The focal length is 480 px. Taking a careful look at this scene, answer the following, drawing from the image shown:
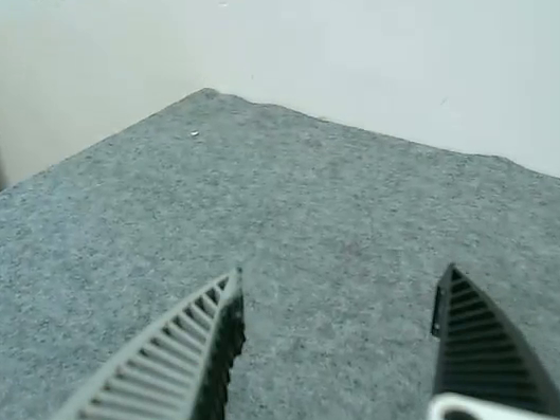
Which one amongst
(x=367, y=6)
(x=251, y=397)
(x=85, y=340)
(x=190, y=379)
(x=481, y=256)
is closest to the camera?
(x=190, y=379)

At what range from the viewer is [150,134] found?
1.642ft

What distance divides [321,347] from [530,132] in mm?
287

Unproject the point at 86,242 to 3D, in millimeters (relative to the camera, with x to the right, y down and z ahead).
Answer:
(-146, 25, 366)

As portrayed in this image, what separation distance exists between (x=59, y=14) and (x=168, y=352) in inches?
26.88

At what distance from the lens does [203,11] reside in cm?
52.6

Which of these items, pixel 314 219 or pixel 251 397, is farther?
pixel 314 219

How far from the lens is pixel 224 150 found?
46.9 cm

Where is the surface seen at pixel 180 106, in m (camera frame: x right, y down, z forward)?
(-0.115, -0.120, 0.555)

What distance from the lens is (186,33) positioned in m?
0.56

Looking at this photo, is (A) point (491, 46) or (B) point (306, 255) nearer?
(B) point (306, 255)

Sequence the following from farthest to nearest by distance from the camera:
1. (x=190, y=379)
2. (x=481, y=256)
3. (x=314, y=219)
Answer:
(x=314, y=219)
(x=481, y=256)
(x=190, y=379)

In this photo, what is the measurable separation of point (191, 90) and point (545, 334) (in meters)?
0.47

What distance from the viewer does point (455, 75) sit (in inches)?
16.74

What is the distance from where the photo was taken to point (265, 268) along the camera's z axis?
13.21 inches

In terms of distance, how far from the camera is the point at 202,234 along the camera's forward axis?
367mm

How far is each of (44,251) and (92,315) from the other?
0.08 m

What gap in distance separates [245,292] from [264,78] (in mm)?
294

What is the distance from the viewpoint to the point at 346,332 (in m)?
0.29

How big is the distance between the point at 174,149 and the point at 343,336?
0.893 feet

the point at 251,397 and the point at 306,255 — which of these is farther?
the point at 306,255

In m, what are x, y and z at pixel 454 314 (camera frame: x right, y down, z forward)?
(0.039, 0.024, 0.107)

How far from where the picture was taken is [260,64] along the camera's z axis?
0.52m
